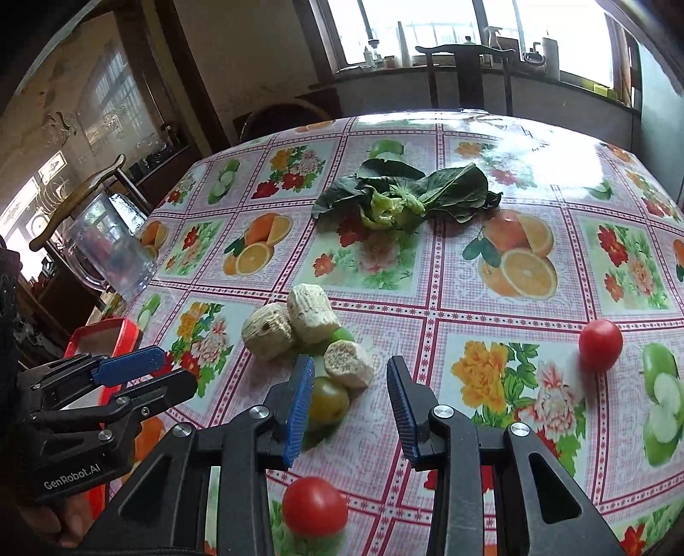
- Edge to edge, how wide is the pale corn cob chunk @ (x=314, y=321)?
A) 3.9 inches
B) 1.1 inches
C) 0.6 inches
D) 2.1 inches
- B) 1.1 inches
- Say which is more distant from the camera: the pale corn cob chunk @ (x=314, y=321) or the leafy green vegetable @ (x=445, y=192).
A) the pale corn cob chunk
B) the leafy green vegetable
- B) the leafy green vegetable
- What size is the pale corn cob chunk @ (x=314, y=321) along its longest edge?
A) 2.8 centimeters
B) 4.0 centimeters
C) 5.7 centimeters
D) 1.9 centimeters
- B) 4.0 centimeters
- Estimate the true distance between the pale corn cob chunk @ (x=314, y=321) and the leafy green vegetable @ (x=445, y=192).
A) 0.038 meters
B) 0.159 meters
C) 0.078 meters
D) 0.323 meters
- B) 0.159 meters
